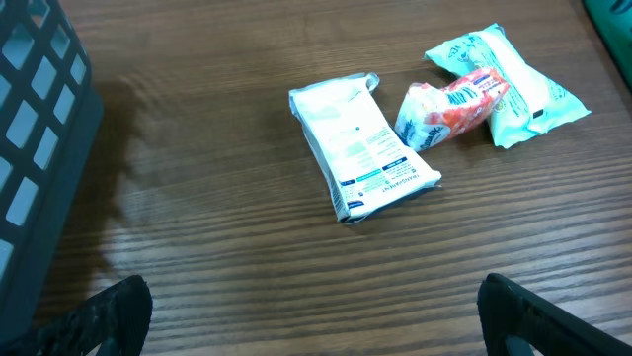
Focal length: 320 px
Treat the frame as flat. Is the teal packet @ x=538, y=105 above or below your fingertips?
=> above
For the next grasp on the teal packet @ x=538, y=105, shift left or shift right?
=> right
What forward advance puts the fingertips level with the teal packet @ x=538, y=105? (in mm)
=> 174
